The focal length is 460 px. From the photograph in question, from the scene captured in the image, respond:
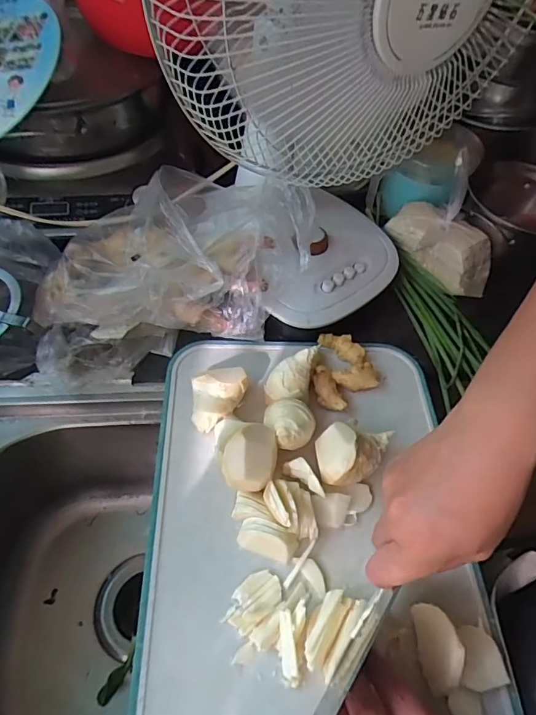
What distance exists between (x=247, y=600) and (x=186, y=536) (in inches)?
2.77

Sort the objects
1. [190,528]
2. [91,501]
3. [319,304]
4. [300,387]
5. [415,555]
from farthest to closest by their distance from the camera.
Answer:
[91,501] → [319,304] → [300,387] → [190,528] → [415,555]

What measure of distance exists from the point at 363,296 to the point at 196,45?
0.297 meters

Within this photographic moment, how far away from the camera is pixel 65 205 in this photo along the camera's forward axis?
0.535 m

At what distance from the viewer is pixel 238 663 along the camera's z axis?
13.28 inches

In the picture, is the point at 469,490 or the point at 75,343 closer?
the point at 469,490

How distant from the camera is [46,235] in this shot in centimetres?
51.1

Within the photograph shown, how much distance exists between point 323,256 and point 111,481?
376 mm

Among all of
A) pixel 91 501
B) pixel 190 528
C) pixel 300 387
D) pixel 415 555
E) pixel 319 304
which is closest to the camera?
pixel 415 555

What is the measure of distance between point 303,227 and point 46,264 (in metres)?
0.292

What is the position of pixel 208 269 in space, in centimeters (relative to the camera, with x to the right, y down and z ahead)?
(-5.9, -8.7, 45.6)

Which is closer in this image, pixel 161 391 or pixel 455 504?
pixel 455 504

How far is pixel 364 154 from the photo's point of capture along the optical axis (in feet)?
1.289

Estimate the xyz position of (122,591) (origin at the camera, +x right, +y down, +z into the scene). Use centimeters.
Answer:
(-16.7, 26.7, 53.1)

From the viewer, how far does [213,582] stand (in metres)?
0.370

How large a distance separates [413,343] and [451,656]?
12.44 inches

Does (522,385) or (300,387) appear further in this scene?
(300,387)

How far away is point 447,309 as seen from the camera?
569 mm

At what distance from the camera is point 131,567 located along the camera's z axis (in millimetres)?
544

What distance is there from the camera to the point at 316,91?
0.365 metres

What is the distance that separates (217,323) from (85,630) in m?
0.365

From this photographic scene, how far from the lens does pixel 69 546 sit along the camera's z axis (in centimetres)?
55.0

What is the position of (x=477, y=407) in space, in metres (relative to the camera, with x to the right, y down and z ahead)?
(0.126, 0.030, 0.279)
